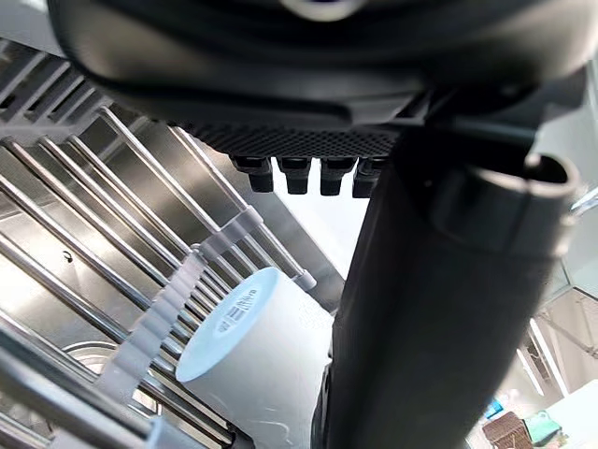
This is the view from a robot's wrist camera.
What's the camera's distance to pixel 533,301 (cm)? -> 4.8
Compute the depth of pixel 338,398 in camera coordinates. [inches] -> 3.0
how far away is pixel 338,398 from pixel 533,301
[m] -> 0.053
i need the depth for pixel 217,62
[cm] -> 4.2
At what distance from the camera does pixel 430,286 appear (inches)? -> 2.0
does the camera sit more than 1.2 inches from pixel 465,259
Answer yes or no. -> Yes
